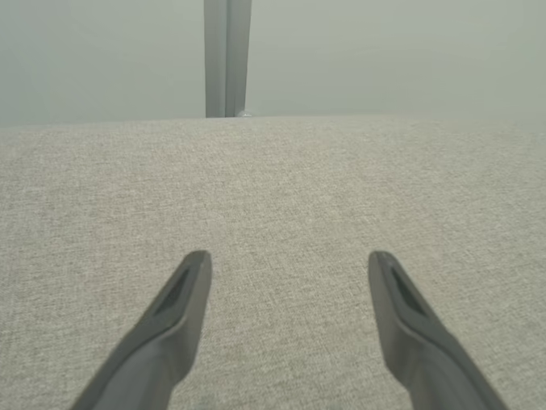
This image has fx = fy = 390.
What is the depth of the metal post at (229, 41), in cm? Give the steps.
True size ≈ 6.8 cm
Endpoints: (205, 41), (248, 41)
Apparent size = 248 − 205 = 43 px
Depth = focal length × true size ÷ apparent size = 390 × 6.8 ÷ 43 = 61.7 cm
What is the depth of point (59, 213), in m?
0.207
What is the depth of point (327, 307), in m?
0.176
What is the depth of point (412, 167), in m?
0.295
